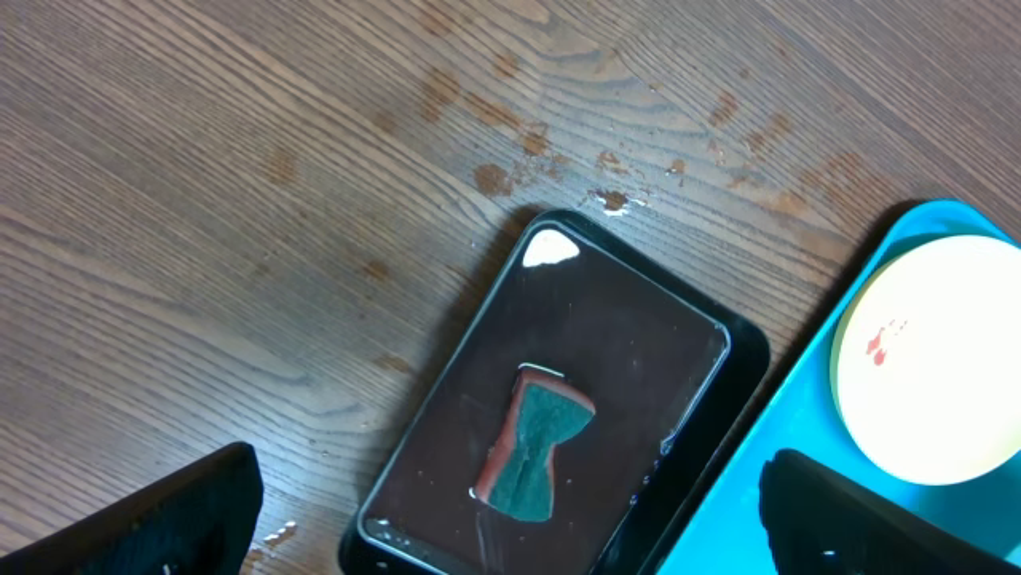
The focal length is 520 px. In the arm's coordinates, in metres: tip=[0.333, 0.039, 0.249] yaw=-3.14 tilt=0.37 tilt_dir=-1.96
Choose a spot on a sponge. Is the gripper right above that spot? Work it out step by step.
Sponge: at (551, 414)
Where the gripper would land: (454, 296)
Error right in the image ≈ 0.063 m
Error up in the image ≈ -0.077 m
Image right, in the arm's axes = (cos(yaw), sin(yaw)) = (cos(-3.14), sin(-3.14)) = (-1.000, -0.002)
Image up, in the arm's axes = (-sin(yaw), cos(yaw)) = (0.002, -1.000)
Move = error right × image right + error up × image up = 0.063 × (-1.000, -0.002) + (-0.077) × (0.002, -1.000) = (-0.063, 0.077) m
Target = tip + move = (0.333, 0.039) + (-0.063, 0.077) = (0.270, 0.116) m
Distance to move = √((-0.063)² + 0.077²) = 0.099 m
Lined up (within 0.02 m)? 0.099 ≥ 0.02, so no
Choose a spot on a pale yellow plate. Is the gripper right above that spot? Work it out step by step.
Pale yellow plate: at (927, 344)
Where the gripper would land: (454, 296)
Error right in the image ≈ 0.358 m
Error up in the image ≈ -0.039 m
Image right, in the arm's axes = (cos(yaw), sin(yaw)) = (cos(-3.14), sin(-3.14)) = (-1.000, -0.002)
Image up, in the arm's axes = (-sin(yaw), cos(yaw)) = (0.002, -1.000)
Move = error right × image right + error up × image up = 0.358 × (-1.000, -0.002) + (-0.039) × (0.002, -1.000) = (-0.358, 0.038) m
Target = tip + move = (0.333, 0.039) + (-0.358, 0.038) = (-0.025, 0.077) m
Distance to move = √((-0.358)² + 0.038²) = 0.360 m
Lined up (within 0.02 m)? 0.360 ≥ 0.02, so no
